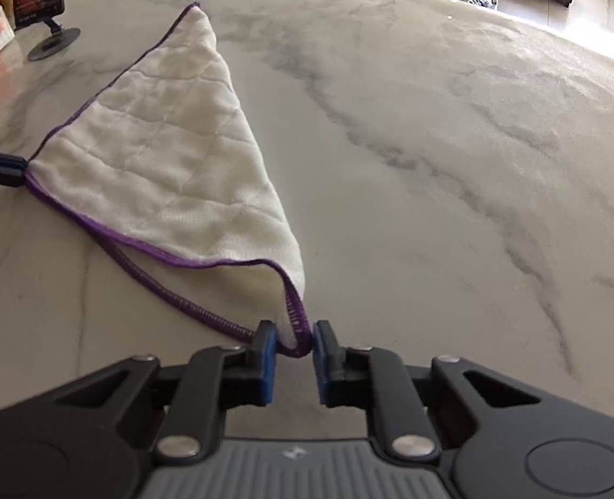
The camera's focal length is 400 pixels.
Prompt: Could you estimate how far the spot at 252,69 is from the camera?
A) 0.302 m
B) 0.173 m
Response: A

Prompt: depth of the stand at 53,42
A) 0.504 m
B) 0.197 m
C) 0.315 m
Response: C

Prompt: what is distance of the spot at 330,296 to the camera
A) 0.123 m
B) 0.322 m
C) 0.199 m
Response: C

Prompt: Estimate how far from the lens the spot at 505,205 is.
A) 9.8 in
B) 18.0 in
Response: A

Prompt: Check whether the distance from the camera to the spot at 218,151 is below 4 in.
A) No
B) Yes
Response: A

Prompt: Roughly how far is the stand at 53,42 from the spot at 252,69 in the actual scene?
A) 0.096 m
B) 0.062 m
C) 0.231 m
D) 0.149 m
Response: C

